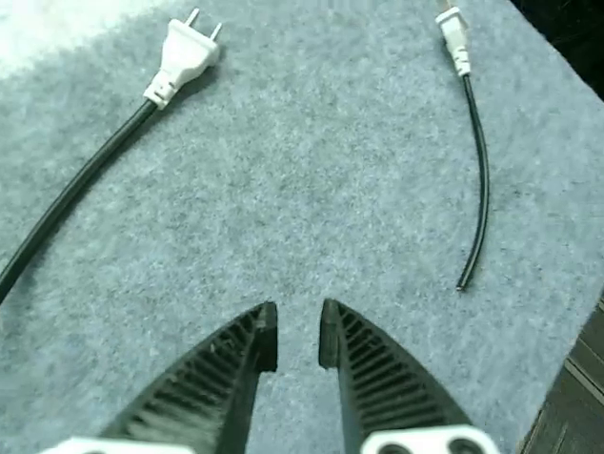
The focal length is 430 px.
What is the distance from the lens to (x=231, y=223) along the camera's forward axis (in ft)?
0.635

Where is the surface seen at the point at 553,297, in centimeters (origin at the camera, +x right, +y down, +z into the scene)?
(14.4, 4.0, 24.4)

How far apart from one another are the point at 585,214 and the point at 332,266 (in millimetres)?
184

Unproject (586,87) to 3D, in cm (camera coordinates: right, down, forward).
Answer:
(21.1, -10.4, 31.3)

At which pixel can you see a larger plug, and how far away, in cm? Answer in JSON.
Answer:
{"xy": [183, 54], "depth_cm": 19.9}

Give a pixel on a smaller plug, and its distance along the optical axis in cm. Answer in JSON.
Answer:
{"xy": [455, 35], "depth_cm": 26.0}

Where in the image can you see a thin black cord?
(483,162)

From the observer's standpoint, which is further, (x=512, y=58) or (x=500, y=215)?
(x=512, y=58)

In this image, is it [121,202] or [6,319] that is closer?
[6,319]

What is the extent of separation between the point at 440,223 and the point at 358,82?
0.300 feet

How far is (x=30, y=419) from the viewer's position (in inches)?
5.87

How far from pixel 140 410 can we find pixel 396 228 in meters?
0.163

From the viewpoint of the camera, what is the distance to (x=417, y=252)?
0.223 meters

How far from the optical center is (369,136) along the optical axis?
0.768 ft

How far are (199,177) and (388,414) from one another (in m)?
0.140

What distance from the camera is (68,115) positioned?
0.601ft

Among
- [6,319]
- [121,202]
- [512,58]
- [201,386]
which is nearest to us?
[201,386]

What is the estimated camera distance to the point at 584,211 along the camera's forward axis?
27.4cm

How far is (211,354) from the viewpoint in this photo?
0.102 metres

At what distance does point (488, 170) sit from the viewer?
0.816 feet
